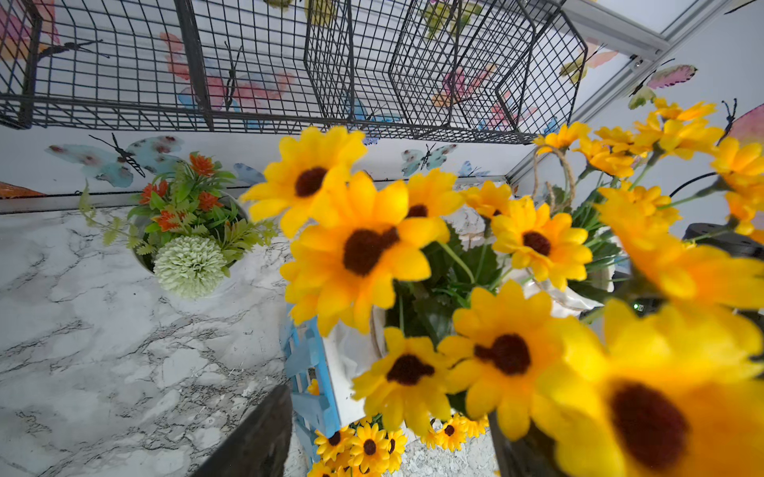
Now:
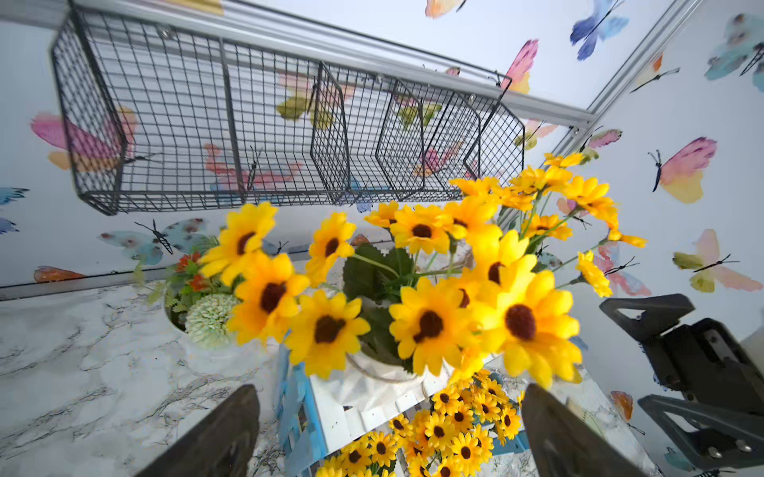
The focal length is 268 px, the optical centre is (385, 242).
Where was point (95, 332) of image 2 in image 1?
[63, 261]
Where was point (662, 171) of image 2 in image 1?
[732, 127]
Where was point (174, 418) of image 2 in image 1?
[158, 356]
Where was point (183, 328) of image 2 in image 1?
[152, 271]
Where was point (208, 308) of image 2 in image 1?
[179, 254]
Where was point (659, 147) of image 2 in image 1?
[739, 96]
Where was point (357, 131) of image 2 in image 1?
[367, 34]
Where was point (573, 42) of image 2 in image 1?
out of view
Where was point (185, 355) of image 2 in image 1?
[166, 292]
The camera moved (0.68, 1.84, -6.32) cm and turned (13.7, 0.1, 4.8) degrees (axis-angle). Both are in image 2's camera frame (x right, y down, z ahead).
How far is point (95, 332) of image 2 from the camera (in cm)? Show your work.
Match in image 1: (63, 261)
Lens distortion: small
Corrected for the turn = (63, 261) rotated by (-13.7, -0.1, -4.8) degrees = (48, 357)
Disparity in x = 48 - 95 = -47 px
Pixels from centre = 48 - 385 = -337 px
Depth = (focal length · move right - pixels from centre · move ahead) / disparity = (268 · 0.68 - (-337) · (-6.32)) / (-47) = (182.24 - 2129.84) / (-47) = -1947.6 / (-47) = 41.4 cm
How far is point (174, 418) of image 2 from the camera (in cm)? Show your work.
Match in image 1: (158, 356)
Lens distortion: small, but non-square pixels can throw off triangulation
Depth ≈ 38.2 cm
